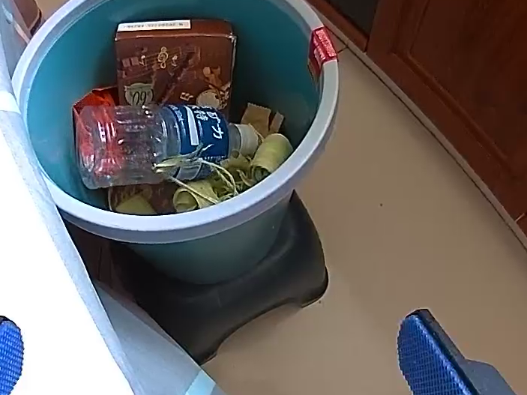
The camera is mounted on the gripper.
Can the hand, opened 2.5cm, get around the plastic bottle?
No.
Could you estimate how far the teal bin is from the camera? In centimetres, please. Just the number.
34.7
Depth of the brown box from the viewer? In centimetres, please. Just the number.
38.9
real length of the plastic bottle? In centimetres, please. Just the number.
16.0
